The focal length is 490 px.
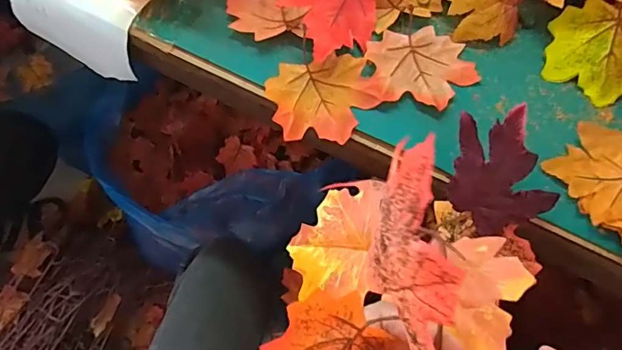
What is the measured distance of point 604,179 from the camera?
37.6cm

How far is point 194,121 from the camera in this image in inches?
40.29

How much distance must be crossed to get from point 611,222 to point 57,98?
3.149 ft

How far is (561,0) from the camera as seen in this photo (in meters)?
0.403

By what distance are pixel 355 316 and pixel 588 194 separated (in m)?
0.239

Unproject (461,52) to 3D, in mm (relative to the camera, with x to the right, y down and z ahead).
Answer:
(132, -108, 429)

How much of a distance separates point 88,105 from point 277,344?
2.975 ft

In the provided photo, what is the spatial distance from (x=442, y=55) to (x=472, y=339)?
0.261 meters

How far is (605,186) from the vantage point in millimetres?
372

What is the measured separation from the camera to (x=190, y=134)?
3.360ft

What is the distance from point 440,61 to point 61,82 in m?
0.809

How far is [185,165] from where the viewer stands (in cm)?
102.7

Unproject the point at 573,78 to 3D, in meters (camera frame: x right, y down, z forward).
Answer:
(0.224, -0.082, 0.417)

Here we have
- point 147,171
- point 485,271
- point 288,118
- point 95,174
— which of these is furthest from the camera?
point 147,171

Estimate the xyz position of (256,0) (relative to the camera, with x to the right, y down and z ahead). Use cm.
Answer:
(-5.0, -15.8, 44.4)

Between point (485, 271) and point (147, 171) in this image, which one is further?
point (147, 171)

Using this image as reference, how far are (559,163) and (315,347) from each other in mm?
265

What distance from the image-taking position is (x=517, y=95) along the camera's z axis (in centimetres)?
41.2

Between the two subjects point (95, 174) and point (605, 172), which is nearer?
point (605, 172)

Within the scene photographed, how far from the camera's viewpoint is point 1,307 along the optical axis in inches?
34.41

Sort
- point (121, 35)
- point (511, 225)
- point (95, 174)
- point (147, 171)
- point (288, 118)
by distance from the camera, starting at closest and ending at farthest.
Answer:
point (511, 225), point (288, 118), point (121, 35), point (95, 174), point (147, 171)

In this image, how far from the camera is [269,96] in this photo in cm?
40.2

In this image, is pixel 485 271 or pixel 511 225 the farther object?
pixel 511 225
